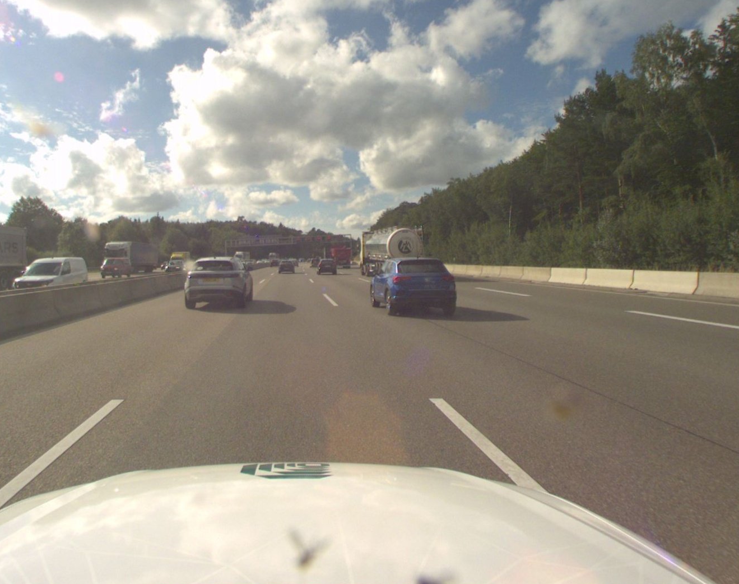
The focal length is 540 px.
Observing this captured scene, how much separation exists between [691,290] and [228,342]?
17719 millimetres

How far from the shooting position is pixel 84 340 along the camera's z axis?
9890mm

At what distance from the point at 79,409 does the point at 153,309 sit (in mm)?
11959

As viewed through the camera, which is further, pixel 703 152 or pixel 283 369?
pixel 703 152

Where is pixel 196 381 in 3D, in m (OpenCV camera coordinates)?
(-2.21, 1.11, 6.63)

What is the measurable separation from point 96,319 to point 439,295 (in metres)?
8.97

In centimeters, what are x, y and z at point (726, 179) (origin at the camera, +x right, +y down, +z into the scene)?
(3018, -989, 5270)

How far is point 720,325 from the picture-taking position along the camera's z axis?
41.9 ft

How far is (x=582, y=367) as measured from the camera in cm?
803

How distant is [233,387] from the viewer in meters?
6.38

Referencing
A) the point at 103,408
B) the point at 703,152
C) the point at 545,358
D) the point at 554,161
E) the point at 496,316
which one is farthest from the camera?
the point at 554,161

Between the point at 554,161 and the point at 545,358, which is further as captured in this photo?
the point at 554,161

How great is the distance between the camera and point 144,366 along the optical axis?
7.61 metres

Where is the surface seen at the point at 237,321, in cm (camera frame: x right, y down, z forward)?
(-340, 73, 1338)

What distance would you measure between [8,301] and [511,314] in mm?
12479

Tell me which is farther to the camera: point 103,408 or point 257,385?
point 257,385

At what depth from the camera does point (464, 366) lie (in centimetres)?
803

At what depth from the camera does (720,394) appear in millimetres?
6640

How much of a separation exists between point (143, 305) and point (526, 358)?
13.7 m

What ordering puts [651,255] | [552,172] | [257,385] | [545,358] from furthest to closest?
[552,172] > [651,255] > [545,358] > [257,385]

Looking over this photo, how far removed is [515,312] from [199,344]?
9.20m

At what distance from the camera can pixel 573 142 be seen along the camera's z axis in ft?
219

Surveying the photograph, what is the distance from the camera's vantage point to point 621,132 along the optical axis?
5811 cm
